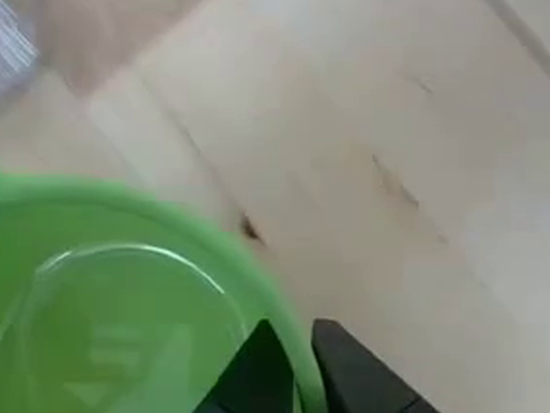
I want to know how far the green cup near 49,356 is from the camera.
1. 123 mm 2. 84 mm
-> 1
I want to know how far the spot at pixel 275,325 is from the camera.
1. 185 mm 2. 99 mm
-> 2
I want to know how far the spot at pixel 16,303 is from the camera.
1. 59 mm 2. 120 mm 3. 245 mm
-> 2
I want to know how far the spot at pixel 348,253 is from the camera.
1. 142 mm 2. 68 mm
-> 1
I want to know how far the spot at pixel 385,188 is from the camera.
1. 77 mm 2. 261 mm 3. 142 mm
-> 3
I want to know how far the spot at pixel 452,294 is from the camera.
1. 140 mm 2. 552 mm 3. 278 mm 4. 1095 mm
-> 1
